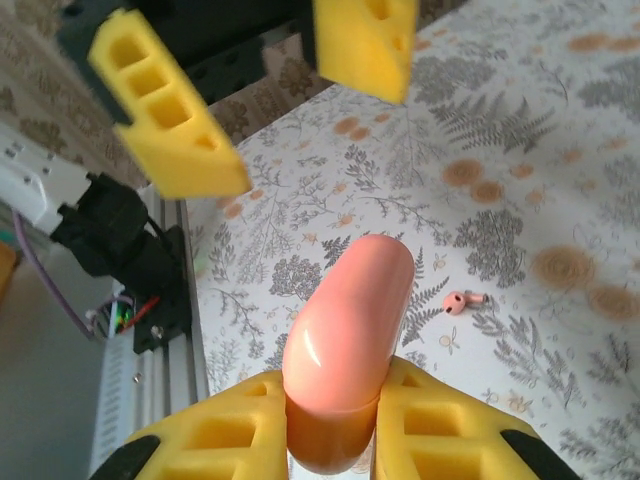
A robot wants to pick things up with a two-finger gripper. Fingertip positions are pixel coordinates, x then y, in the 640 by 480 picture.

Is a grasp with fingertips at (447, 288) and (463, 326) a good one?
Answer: Yes

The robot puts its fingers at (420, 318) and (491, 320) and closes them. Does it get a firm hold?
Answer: No

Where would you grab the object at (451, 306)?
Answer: [[424, 312], [488, 299]]

